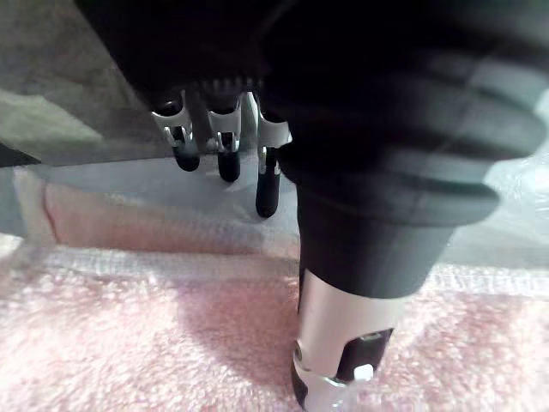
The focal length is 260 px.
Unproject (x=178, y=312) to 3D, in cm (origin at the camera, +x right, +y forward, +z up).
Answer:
(-3.7, 9.4, -3.6)

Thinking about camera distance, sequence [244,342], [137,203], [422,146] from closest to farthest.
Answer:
[422,146] → [244,342] → [137,203]

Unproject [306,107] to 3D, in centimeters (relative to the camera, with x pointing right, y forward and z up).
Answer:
(0.6, 5.7, 2.3)

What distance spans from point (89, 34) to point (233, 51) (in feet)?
0.25

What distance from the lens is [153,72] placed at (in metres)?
0.08

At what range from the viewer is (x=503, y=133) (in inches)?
1.93

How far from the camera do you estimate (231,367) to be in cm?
9.0

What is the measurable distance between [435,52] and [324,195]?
0.03m

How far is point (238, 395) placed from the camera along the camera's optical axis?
87 mm

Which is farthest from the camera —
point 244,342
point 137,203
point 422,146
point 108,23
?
point 137,203

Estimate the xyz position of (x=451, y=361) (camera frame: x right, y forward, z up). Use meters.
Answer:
(0.058, 0.087, -0.050)

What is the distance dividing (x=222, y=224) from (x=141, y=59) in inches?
2.65

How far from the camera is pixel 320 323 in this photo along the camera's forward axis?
0.244 ft

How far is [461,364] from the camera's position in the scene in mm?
87

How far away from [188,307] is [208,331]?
1.1 centimetres

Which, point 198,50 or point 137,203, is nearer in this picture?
point 198,50

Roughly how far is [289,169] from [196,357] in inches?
2.87

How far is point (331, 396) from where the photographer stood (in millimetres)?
80

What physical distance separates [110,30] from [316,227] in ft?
0.27

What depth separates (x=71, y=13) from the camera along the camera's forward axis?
9.4cm

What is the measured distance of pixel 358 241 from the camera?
62 millimetres

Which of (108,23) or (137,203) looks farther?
(137,203)

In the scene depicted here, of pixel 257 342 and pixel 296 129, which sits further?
pixel 257 342
